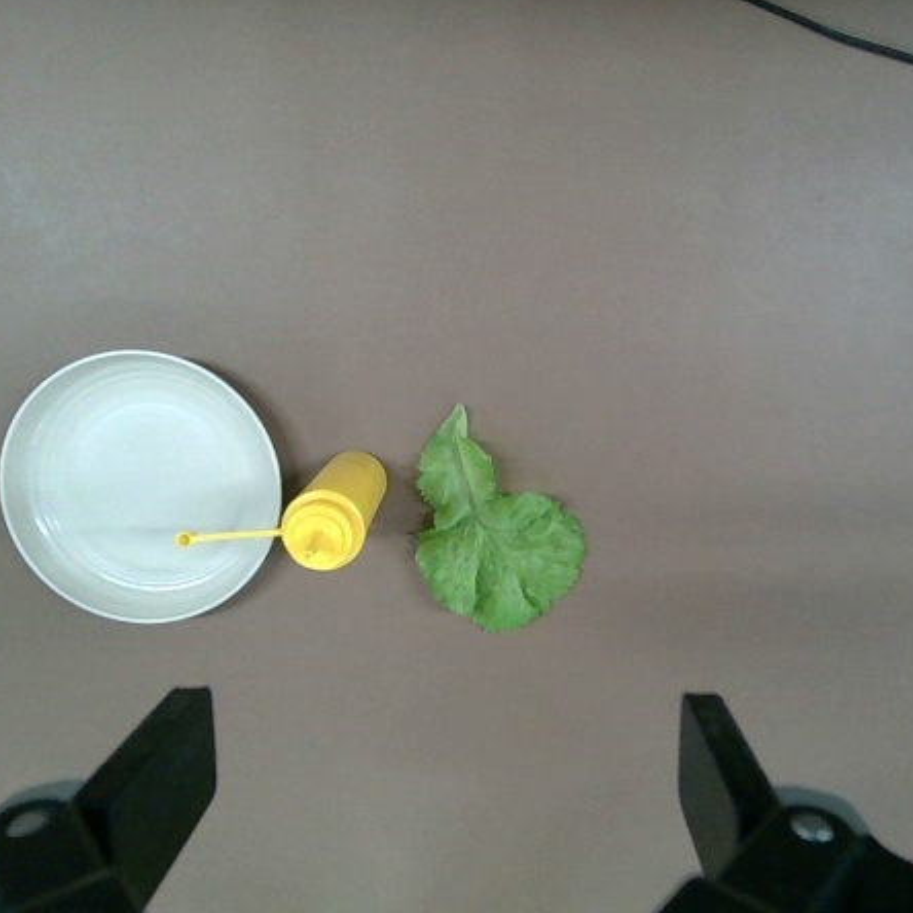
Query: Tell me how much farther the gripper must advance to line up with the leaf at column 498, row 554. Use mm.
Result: 419 mm.
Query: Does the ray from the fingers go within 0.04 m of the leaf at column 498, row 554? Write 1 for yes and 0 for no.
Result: 0
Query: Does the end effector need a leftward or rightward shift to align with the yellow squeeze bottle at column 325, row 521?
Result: Left, as far as I can tell.
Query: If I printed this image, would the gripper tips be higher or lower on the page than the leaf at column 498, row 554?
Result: The gripper tips are lower in the image.
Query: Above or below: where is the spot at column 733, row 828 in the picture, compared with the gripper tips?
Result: The spot at column 733, row 828 appears below the gripper tips in the picture.
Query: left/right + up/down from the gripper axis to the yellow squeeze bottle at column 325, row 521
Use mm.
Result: It's 87 mm left and 27 mm down in the gripper's frame.
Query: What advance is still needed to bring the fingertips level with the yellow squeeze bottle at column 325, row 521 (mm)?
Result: 279 mm ahead.
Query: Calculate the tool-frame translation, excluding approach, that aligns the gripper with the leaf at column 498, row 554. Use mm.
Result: To line the gripper up with the leaf at column 498, row 554 in its own frame, it should move 9 mm right and 86 mm down.
